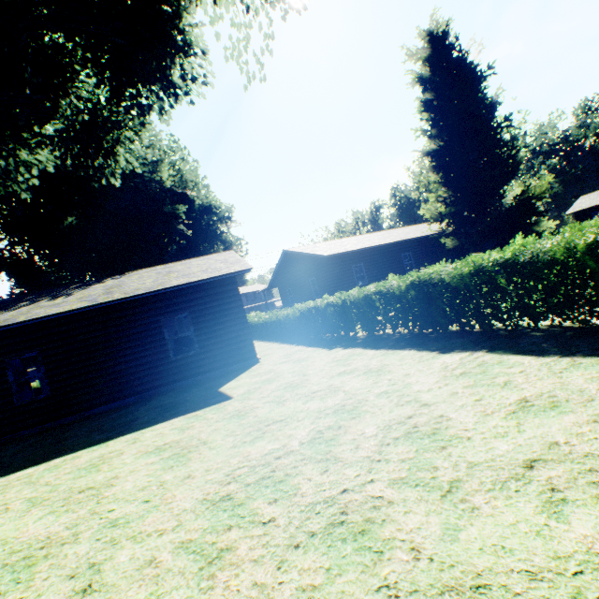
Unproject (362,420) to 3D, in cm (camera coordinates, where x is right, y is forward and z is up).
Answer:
(89, 420, -170)

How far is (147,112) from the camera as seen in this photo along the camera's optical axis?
10.2m

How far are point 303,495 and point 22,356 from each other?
11903mm

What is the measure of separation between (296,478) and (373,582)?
1460 mm

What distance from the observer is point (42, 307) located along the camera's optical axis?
10680 millimetres

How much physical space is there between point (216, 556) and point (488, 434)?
9.11 feet

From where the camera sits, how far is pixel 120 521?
3.34 metres

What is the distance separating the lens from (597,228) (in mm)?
4672

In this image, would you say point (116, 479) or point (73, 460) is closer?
point (116, 479)

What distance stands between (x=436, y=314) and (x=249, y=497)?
6301 mm

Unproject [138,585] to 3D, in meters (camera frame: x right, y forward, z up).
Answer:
(-1.28, 2.37, -2.26)

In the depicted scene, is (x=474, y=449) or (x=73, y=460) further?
(x=73, y=460)

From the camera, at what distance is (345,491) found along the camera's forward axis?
280 centimetres

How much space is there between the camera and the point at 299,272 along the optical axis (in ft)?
82.8

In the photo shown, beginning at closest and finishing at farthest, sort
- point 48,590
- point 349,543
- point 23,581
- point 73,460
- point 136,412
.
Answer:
point 349,543 → point 48,590 → point 23,581 → point 73,460 → point 136,412

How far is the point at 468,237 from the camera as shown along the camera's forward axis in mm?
23875

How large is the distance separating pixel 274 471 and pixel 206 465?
4.00 ft

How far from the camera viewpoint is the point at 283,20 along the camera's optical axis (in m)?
8.83

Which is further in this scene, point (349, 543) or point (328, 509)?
point (328, 509)

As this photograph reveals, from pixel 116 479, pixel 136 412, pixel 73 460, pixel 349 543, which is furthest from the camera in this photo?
pixel 136 412

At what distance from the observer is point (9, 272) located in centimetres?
2816

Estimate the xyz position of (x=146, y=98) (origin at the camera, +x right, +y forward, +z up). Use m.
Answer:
(-4.82, 9.44, 6.33)

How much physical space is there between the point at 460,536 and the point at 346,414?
2585 mm
